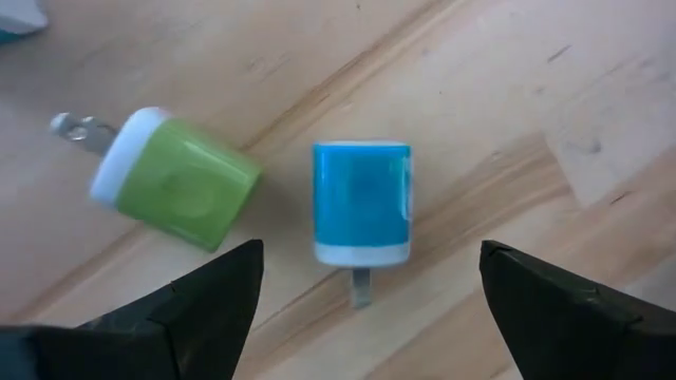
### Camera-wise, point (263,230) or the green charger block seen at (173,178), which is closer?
the green charger block seen at (173,178)

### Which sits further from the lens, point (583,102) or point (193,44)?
point (583,102)

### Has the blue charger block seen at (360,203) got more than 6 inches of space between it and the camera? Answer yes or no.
no

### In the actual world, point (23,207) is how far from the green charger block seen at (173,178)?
2.6 inches

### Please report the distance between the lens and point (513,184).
5.1 inches

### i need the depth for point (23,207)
4.3 inches

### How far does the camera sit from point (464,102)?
4.7 inches

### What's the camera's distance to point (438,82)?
4.6 inches

